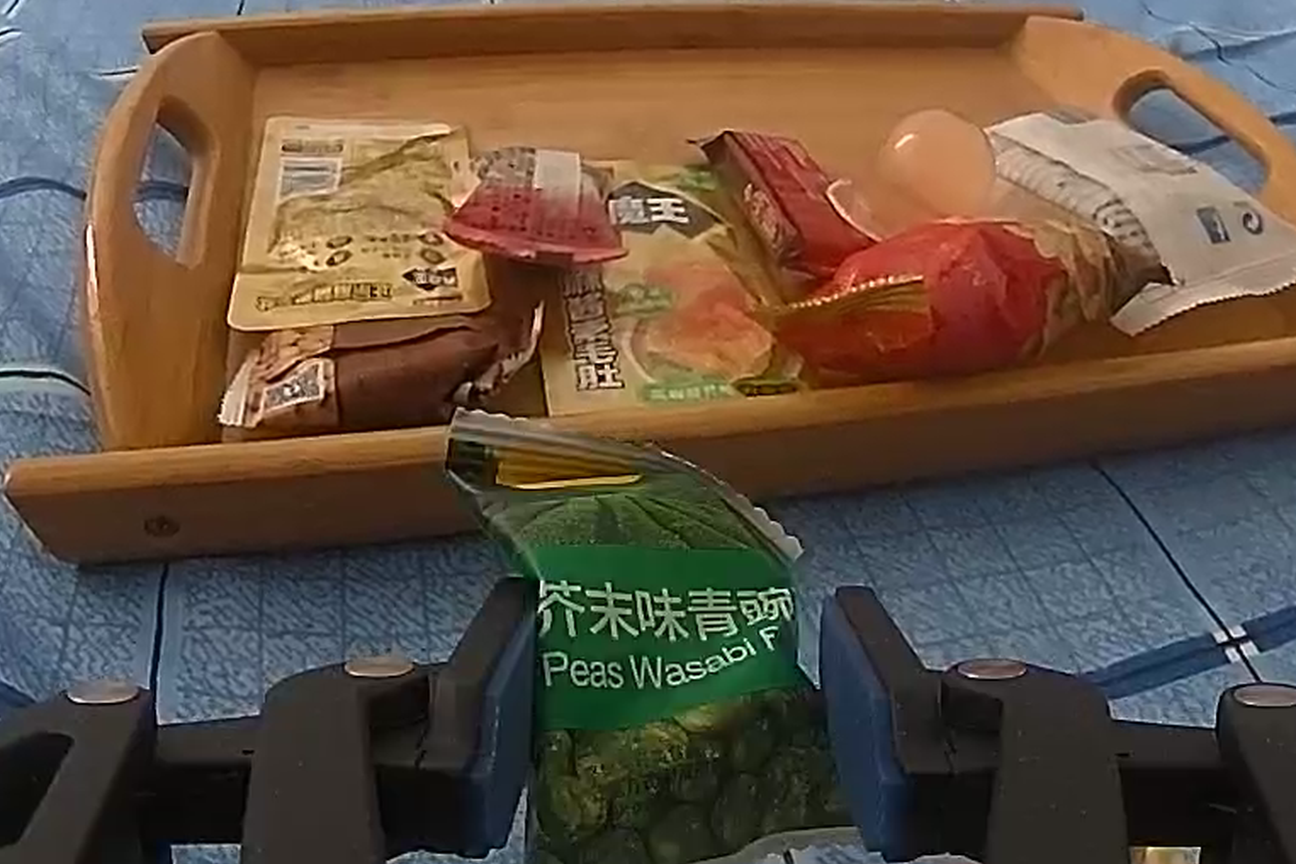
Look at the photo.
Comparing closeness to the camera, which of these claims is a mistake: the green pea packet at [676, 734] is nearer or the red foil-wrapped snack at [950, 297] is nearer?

The red foil-wrapped snack is nearer

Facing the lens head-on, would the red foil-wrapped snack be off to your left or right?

Left

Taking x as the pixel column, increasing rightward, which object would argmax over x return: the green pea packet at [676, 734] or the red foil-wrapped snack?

The red foil-wrapped snack

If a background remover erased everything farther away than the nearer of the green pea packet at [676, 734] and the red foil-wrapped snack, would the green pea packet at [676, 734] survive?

Yes

